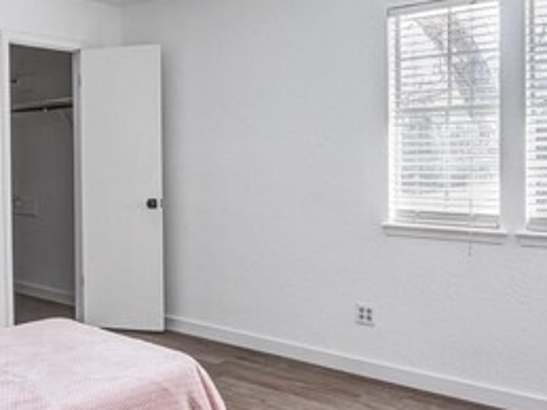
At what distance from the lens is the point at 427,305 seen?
377 cm

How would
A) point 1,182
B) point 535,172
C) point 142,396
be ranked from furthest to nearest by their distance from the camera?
point 1,182 > point 535,172 > point 142,396

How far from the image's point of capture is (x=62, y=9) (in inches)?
177

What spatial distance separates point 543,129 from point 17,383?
9.02 feet

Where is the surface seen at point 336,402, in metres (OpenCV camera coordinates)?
(0.31, 1.05, 3.58)

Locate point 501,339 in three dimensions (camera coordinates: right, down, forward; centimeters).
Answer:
(116, 68, 356)

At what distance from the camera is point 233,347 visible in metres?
4.51

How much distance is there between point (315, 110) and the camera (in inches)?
160

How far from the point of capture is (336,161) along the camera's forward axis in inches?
158

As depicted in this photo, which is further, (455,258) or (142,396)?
(455,258)

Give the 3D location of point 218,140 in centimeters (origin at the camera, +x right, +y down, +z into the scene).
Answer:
(-42, -47, 453)

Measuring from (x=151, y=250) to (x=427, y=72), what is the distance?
7.72 feet

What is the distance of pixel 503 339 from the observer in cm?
356

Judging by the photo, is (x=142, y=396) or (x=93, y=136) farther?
(x=93, y=136)

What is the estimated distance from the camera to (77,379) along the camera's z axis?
2.39 metres

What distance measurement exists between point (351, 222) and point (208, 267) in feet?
4.02

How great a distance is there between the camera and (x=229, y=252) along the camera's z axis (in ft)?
14.9

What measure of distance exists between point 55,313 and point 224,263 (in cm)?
178

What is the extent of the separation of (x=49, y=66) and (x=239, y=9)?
2377 mm

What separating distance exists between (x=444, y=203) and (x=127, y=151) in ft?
7.63

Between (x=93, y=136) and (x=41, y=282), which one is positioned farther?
(x=41, y=282)

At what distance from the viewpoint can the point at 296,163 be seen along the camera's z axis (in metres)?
4.18

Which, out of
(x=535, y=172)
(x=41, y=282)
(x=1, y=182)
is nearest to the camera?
(x=535, y=172)
